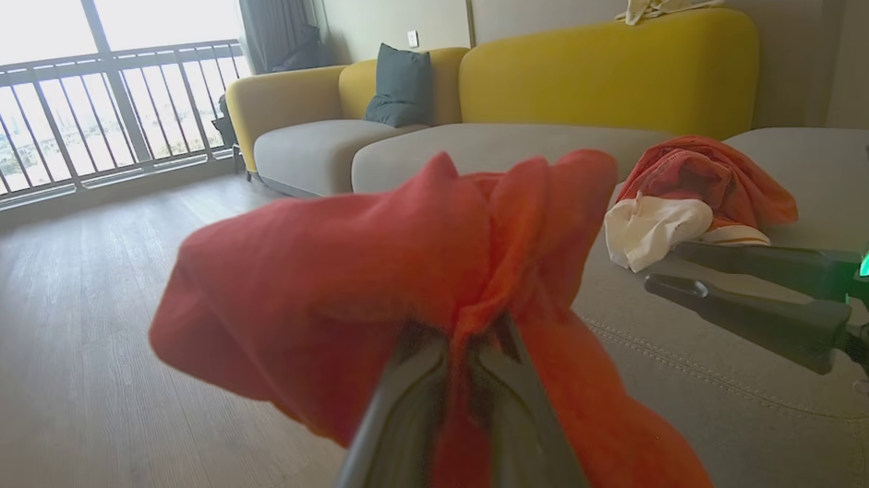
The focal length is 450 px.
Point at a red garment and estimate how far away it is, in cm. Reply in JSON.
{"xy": [691, 168], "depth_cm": 53.4}
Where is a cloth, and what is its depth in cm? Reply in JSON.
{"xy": [654, 2], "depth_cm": 131.7}
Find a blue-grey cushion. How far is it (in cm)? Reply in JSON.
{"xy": [399, 105], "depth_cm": 196.5}
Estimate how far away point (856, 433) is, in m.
0.336
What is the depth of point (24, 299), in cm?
153.7
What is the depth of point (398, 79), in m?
1.993
